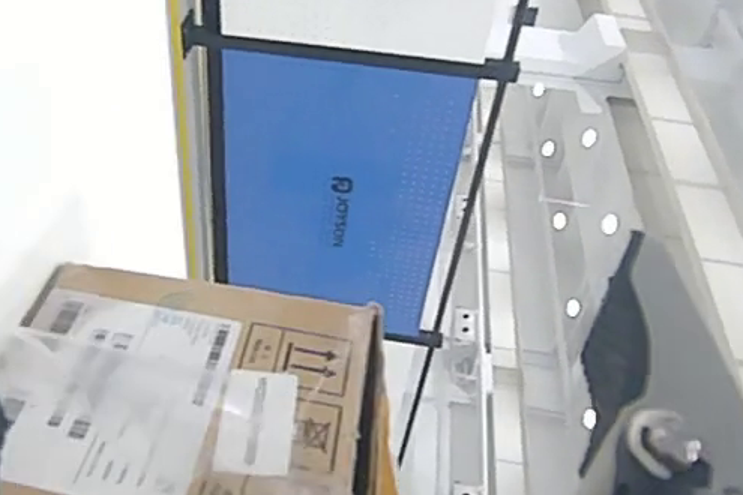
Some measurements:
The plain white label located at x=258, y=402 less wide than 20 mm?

nope

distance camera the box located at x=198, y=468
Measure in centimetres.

about 27.7 cm

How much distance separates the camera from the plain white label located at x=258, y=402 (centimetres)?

about 30.2 cm

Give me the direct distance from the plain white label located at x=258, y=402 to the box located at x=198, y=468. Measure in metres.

about 0.039 m

